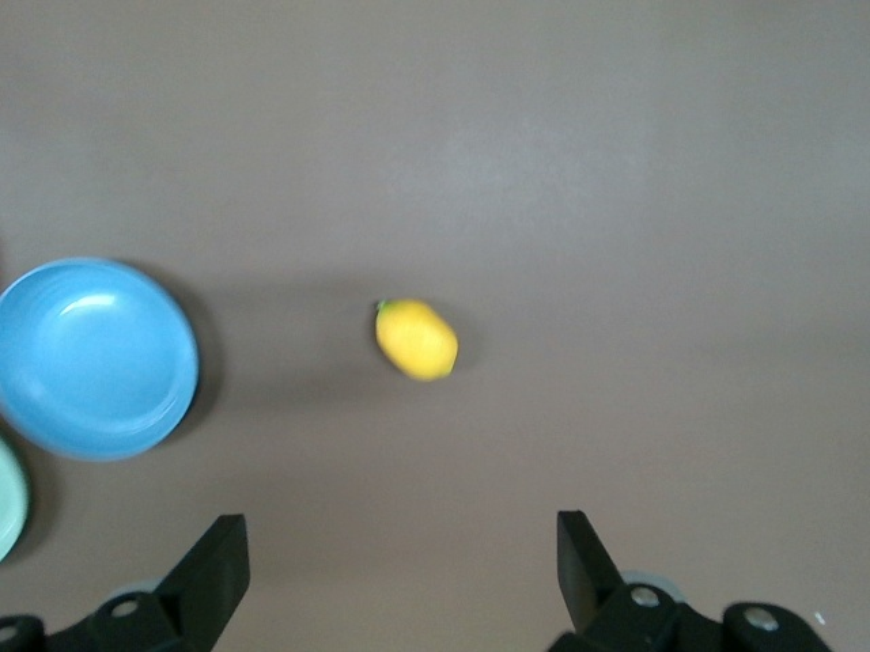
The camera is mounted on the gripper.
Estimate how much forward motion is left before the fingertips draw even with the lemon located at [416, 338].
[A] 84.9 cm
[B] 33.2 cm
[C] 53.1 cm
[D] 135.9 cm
[B] 33.2 cm
